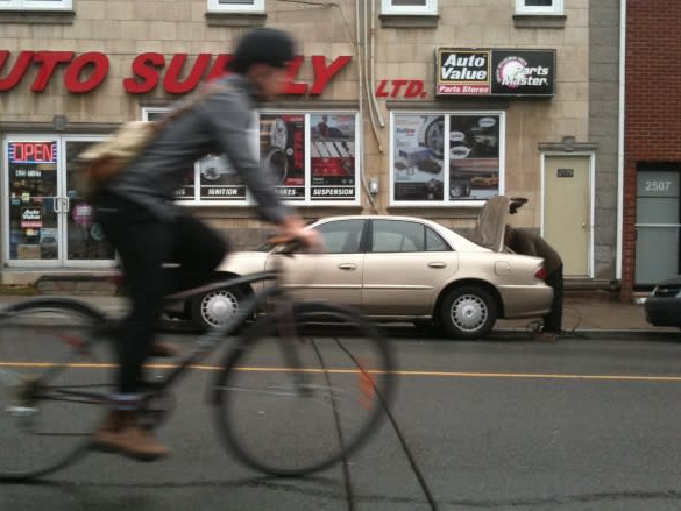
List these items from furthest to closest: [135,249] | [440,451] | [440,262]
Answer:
[440,262] > [440,451] > [135,249]

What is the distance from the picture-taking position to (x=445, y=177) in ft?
47.3

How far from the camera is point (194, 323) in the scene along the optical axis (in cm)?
905

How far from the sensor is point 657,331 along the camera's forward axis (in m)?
11.3

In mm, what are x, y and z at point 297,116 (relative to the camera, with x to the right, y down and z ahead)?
(-775, -2487, 14198)

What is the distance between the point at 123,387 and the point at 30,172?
11573mm

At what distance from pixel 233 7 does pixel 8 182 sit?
5.06 meters

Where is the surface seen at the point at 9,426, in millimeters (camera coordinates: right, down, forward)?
(-1520, 787, 3572)

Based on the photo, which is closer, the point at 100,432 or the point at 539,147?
the point at 100,432

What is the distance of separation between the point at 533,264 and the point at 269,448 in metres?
6.82

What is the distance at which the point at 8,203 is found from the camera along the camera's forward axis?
45.2 ft

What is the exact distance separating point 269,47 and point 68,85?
1138cm

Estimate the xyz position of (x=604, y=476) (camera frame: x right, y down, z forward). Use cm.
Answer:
(134, 112, 408)

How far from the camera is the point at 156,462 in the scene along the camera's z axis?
3.99 metres

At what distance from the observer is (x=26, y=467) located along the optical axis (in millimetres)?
3585

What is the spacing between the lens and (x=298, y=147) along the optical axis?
14.2 metres

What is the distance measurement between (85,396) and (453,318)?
22.1 feet

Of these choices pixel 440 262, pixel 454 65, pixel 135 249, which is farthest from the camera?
pixel 454 65

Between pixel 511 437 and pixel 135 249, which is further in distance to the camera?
pixel 511 437

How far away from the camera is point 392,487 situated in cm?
382

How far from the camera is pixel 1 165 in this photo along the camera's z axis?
44.9ft

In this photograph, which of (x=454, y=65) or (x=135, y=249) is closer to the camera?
(x=135, y=249)

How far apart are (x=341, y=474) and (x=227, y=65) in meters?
2.03
